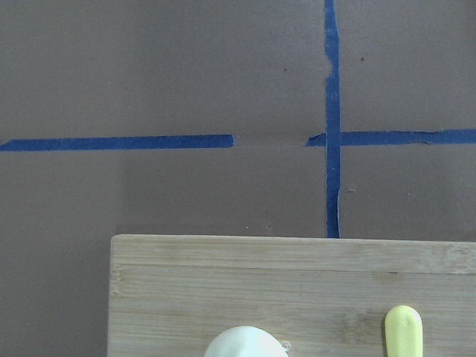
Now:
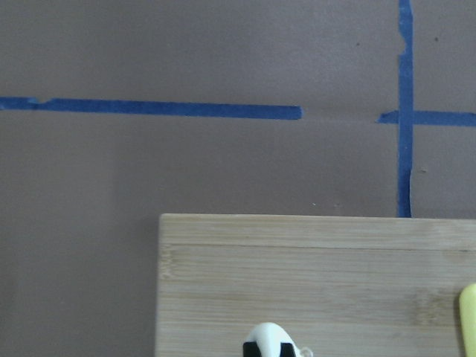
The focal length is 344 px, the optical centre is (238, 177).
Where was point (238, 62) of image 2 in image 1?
[173, 94]
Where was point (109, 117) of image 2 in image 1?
[60, 154]
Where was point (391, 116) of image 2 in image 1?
[319, 139]
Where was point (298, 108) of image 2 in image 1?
[230, 136]
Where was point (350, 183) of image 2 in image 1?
[282, 205]
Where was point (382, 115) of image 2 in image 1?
[310, 138]
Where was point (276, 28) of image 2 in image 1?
[207, 59]
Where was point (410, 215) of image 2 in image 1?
[338, 235]
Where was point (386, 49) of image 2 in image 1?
[313, 73]
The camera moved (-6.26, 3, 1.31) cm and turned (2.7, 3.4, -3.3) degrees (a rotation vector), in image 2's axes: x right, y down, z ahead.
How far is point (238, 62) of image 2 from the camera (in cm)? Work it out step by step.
Same point in image 1: (173, 94)
Lens distortion: small
With the camera's turn undone = (173, 94) rotated by (-2.7, -3.4, 3.3) degrees = (157, 106)
Disparity in x = 157 - 238 = -81 px
Pixels from centre = 157 - 238 = -81 px
Depth = (focal length × move right - pixels from centre × move ahead) / disparity = (344 × (-6.26) - (-81) × 1.31) / (-81) = (-2153.44 - (-106.11)) / (-81) = -2047.33 / (-81) = 25.3 cm
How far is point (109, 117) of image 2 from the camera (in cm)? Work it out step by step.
Same point in image 1: (60, 154)
Lens distortion: small
With the camera's turn undone = (60, 154) rotated by (-2.7, -3.4, 3.3) degrees = (35, 159)
Disparity in x = 35 - 109 = -74 px
Pixels from centre = 35 - 238 = -203 px
Depth = (focal length × move right - pixels from centre × move ahead) / disparity = (344 × (-6.26) - (-203) × 1.31) / (-74) = (-2153.44 - (-265.93)) / (-74) = -1887.51 / (-74) = 25.5 cm
